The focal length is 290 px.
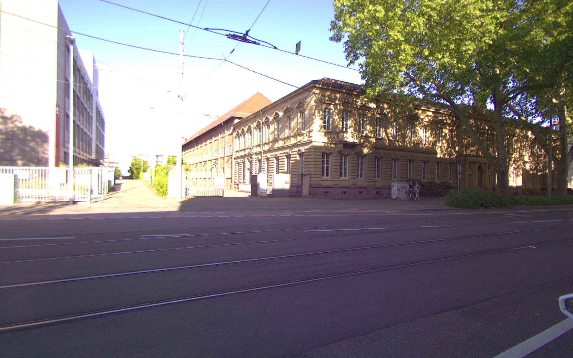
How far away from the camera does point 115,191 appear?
24.8m

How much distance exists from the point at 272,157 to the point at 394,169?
14.2 metres

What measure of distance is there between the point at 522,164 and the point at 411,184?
31.5 metres

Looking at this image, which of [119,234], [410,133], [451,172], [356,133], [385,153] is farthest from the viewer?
[451,172]

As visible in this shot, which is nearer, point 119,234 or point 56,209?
point 119,234

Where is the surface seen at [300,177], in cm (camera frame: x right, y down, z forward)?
(113, -29, 2714)

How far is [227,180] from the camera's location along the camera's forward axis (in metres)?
51.2

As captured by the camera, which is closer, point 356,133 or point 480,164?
point 356,133

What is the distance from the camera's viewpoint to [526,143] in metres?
46.6

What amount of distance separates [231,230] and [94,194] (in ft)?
59.1

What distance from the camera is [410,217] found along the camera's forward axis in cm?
1281

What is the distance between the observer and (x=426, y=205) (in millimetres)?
18734

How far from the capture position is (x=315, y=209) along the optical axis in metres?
15.8

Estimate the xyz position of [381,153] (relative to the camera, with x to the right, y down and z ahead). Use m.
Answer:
(10.06, -2.87, 31.97)

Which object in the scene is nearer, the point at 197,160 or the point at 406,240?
the point at 406,240

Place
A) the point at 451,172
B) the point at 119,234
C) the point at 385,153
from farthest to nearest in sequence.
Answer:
the point at 451,172, the point at 385,153, the point at 119,234

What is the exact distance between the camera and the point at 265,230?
8.88m

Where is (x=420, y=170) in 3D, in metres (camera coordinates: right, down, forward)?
(15.78, -1.23, 35.30)

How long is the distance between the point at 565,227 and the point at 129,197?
77.3ft

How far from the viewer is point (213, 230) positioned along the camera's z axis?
8.57 m

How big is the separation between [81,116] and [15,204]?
49.8 meters

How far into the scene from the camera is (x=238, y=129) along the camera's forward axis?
45.8 m

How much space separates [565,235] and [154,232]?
40.3 feet
